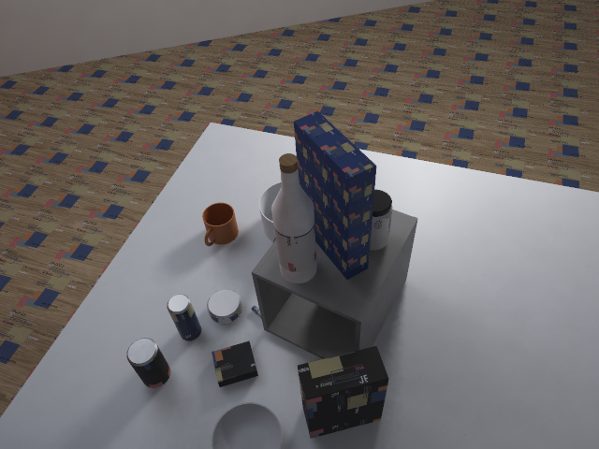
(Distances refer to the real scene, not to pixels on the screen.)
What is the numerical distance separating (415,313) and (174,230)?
71.1 cm

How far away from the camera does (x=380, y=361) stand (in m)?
0.93

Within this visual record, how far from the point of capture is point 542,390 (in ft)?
3.58

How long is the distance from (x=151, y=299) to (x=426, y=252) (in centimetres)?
73.8

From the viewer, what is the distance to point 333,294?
0.99 metres

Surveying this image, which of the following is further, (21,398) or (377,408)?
(21,398)

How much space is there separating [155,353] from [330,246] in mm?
439

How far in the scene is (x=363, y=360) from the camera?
3.063 feet

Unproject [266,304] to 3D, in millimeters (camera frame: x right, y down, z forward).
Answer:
(-76, 183, 1148)

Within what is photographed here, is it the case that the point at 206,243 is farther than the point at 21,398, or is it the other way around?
the point at 206,243

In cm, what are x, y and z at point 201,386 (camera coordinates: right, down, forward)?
(-22.2, 36.9, 114.0)

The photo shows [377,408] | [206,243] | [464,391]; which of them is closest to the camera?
[377,408]

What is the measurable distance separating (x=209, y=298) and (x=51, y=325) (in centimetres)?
137.0

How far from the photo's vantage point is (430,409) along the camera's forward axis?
1.08m

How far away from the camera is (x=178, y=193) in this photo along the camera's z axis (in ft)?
5.09

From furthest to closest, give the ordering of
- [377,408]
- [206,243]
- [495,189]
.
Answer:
[495,189] > [206,243] > [377,408]

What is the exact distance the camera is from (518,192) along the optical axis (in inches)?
58.13

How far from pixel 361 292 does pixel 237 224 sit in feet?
1.77

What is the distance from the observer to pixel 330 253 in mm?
1028

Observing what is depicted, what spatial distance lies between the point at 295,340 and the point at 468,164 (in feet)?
6.42

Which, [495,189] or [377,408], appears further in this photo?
[495,189]

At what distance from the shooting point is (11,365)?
2142mm

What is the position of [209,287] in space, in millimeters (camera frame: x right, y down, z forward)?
(-237, 166, 1316)
